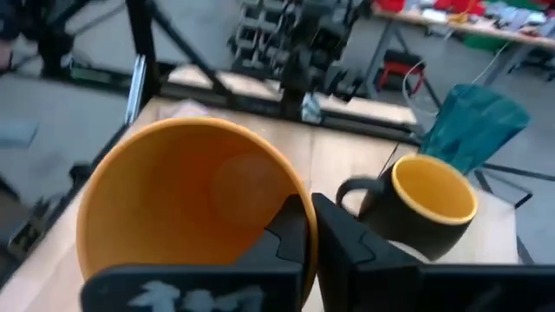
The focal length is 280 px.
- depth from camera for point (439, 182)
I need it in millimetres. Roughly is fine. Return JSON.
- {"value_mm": 301}
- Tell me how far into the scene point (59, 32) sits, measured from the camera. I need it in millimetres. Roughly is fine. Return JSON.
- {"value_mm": 649}
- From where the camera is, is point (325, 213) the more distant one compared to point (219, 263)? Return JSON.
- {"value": false}
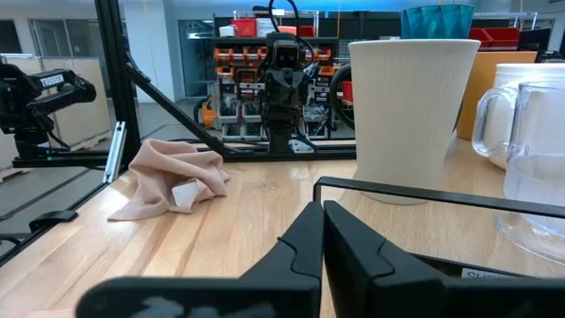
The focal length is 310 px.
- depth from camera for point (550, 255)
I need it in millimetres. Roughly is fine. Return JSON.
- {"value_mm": 149}
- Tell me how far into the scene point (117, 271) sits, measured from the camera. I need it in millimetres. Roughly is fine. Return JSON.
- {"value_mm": 379}
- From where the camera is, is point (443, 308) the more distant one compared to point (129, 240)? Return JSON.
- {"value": false}
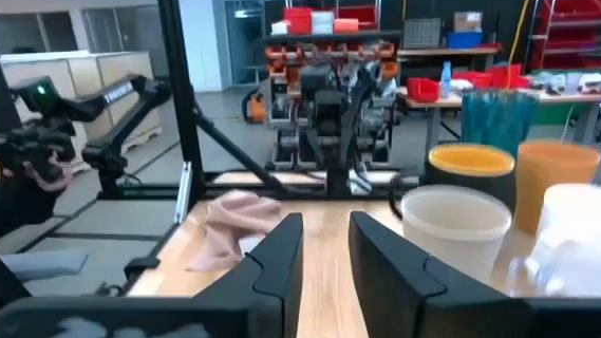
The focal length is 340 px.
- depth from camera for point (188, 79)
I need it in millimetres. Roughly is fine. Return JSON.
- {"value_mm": 766}
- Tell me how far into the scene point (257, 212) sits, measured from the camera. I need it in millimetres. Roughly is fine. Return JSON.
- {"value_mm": 674}
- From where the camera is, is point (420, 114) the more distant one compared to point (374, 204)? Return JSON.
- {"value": true}
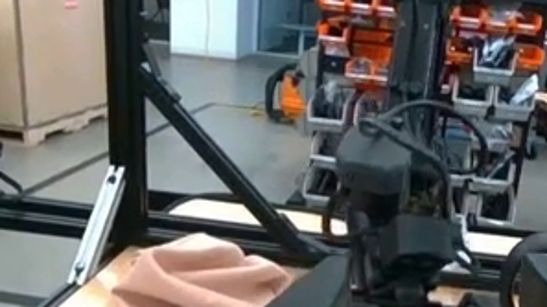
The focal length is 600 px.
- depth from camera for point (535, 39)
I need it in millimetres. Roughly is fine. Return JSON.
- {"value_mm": 2084}
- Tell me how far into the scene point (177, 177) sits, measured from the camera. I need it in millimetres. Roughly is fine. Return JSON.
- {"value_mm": 3495}
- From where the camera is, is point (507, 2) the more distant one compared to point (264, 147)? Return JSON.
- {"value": false}
